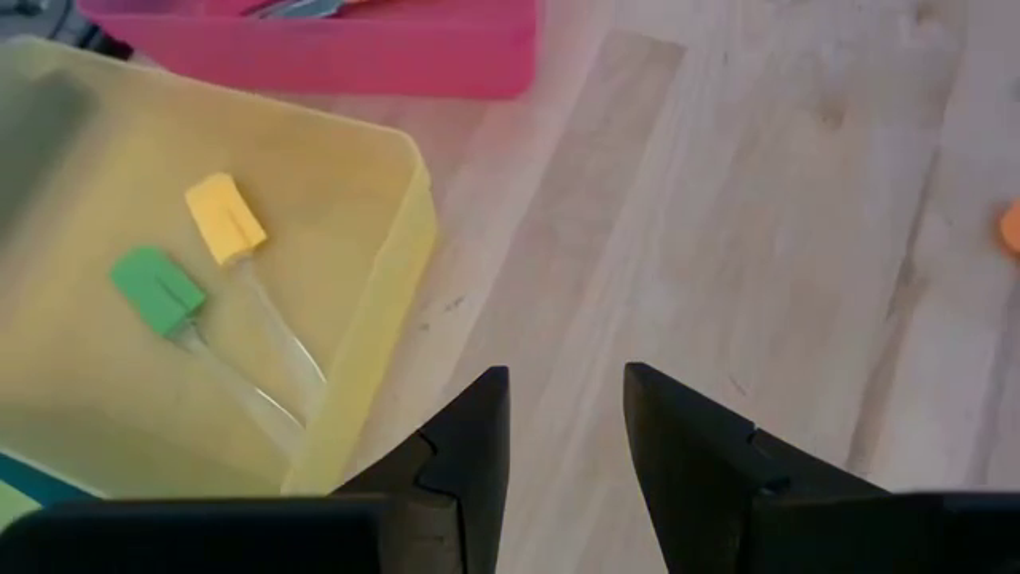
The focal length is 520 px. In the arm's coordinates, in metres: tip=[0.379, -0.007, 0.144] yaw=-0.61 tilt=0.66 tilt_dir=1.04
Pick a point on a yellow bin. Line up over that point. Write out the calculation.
Yellow bin: pixel (399, 239)
Where the gripper would land: (555, 424)
Error right in the picture ≈ -0.073 m
Error up in the picture ≈ 0.085 m
Picture right, in the arm's axes = (cos(yaw), sin(yaw)) = (cos(-0.61), sin(-0.61)) = (0.820, -0.573)
Picture up, in the arm's axes = (-sin(yaw), cos(yaw)) = (0.573, 0.820)
Move = error right × picture right + error up × picture up = -0.073 × (0.820, -0.573) + 0.085 × (0.573, 0.820) = (-0.011, 0.112) m
Goal = tip + move = (0.379, -0.007) + (-0.011, 0.112) = (0.368, 0.105) m
Distance to move = √((-0.011)² + 0.112²) = 0.113 m
Lined up already (within 0.02 m)? 0.113 ≥ 0.02, so no
